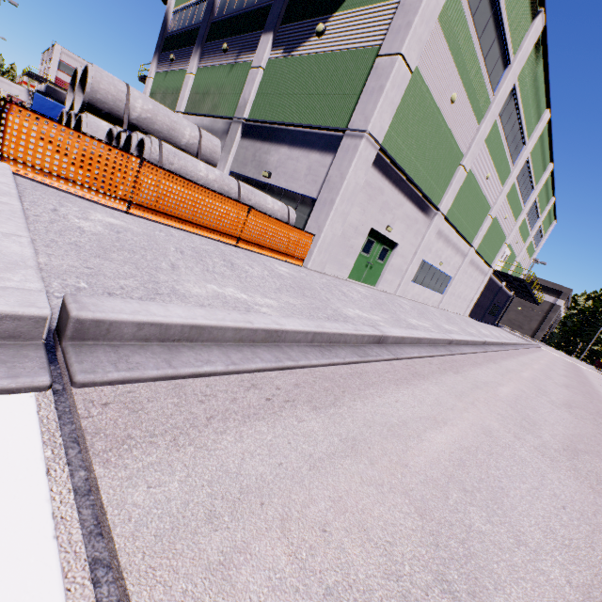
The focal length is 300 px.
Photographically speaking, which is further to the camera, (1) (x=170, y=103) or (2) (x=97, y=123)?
(1) (x=170, y=103)

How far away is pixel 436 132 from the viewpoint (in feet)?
43.4

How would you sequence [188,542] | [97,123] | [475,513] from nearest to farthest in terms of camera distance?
[188,542] → [475,513] → [97,123]

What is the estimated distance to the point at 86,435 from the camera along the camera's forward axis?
1.51m

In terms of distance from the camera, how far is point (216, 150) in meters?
14.8

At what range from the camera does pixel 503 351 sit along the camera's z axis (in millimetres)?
14289

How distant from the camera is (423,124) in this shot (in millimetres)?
12406

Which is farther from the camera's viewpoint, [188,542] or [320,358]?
[320,358]

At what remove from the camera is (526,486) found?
2.89m

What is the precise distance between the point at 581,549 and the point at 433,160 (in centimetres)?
1500

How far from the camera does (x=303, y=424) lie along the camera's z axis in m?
2.35

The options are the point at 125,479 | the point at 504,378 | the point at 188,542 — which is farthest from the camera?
the point at 504,378

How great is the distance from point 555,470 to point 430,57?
1325 centimetres

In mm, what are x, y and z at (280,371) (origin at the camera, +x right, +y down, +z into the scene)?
(-204, 706, 3033)

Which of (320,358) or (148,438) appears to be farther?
(320,358)

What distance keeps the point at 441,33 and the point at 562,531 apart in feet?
47.5

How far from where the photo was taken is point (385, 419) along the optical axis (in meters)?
3.00

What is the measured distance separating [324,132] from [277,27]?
7312 mm

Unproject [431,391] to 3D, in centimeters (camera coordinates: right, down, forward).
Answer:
(189, 132, 436)

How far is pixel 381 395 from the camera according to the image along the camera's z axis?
3.50 meters

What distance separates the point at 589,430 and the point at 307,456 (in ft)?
24.4

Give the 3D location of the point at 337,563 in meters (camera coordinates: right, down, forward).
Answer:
(0.17, 1.25, 1.43)

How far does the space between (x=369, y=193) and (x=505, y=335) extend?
28.2 metres
